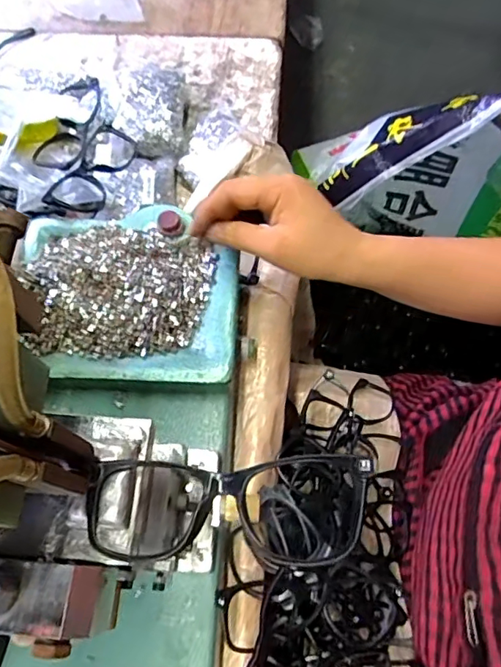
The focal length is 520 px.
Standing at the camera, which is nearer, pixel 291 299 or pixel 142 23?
pixel 291 299

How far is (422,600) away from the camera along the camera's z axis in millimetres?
350

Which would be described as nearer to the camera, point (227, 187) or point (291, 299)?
point (227, 187)

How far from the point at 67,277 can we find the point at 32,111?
26.3cm

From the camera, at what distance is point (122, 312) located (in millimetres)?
430

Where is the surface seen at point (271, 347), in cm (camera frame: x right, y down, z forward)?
(2.0, 1.3, 49.3)

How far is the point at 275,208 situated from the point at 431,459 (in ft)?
0.866

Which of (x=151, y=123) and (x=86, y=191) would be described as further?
(x=151, y=123)

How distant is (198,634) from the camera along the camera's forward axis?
0.358 m

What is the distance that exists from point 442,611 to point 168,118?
54.6cm

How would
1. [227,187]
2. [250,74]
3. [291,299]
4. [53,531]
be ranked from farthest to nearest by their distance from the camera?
[250,74] → [291,299] → [227,187] → [53,531]

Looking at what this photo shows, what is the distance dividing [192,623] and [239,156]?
43.6 centimetres

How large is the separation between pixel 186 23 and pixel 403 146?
0.451 m

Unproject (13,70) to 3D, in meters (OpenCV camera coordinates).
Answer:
(-0.310, -0.344, 0.674)

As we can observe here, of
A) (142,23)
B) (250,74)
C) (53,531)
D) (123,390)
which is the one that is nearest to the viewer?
(53,531)

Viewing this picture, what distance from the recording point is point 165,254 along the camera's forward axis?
45.5 cm

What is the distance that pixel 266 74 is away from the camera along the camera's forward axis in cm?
71.1

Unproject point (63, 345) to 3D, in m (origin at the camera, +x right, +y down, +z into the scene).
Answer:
(-0.155, 0.010, 0.427)

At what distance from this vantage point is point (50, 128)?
0.577 meters

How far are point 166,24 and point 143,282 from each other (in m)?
0.572

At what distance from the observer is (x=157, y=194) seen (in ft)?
1.796

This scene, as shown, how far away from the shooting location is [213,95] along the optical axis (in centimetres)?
68.7

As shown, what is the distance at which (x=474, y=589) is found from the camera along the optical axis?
0.956ft
